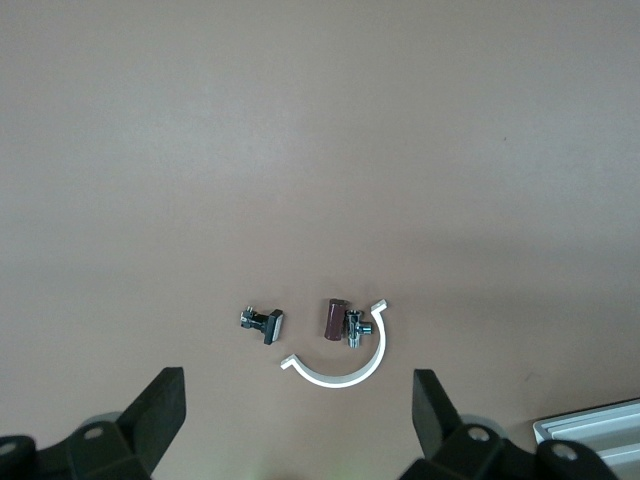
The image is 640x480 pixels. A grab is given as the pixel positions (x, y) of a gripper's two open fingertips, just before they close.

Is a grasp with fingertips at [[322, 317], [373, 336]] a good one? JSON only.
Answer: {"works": true}

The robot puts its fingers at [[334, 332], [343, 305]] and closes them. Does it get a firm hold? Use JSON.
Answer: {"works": false, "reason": "too_narrow"}

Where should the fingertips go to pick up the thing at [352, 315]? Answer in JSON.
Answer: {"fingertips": [[333, 342], [359, 302]]}

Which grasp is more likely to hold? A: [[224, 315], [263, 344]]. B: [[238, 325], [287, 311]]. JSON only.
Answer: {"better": "B", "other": "slips"}

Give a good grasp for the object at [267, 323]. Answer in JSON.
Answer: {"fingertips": [[240, 308], [280, 337]]}

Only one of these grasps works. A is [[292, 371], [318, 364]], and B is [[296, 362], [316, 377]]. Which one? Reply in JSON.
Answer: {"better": "A", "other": "too_narrow"}

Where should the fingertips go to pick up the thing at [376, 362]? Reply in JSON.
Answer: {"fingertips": [[296, 376], [317, 363]]}

